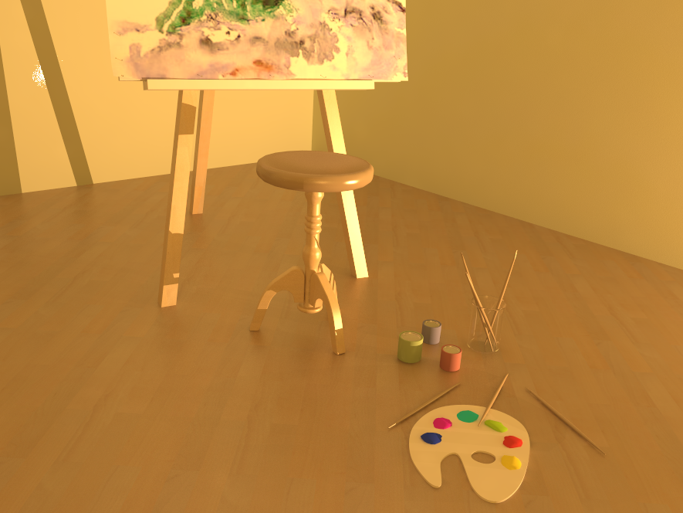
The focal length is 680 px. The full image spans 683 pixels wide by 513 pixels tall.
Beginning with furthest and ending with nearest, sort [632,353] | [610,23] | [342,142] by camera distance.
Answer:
1. [610,23]
2. [342,142]
3. [632,353]

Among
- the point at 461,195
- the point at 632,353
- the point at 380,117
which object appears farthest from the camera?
the point at 380,117

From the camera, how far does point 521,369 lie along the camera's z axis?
204 cm

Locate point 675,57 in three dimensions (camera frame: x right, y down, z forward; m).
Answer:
(1.38, -0.82, 2.77)

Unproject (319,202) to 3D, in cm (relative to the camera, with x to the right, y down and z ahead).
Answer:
(-7, -16, 205)

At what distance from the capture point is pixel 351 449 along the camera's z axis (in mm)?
1640

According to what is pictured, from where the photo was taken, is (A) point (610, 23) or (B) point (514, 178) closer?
(A) point (610, 23)

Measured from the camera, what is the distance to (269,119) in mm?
4340

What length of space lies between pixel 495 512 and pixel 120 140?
2.97 metres

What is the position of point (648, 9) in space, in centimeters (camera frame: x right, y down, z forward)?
(128, -103, 281)

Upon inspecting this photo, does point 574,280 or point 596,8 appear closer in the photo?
point 574,280

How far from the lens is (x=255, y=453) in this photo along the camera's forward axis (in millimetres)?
1610

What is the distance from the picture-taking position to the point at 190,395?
1.82 m

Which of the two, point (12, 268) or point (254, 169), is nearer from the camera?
point (12, 268)

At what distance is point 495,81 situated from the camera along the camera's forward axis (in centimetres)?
344

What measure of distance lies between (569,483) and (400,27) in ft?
5.50

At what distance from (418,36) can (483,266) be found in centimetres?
156

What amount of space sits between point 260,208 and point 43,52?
50.5 inches

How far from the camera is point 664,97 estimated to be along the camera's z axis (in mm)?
2837

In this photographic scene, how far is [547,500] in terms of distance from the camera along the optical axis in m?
1.50

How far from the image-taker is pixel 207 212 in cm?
332

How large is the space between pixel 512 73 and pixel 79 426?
2601 millimetres

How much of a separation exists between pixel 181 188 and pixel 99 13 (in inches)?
66.2
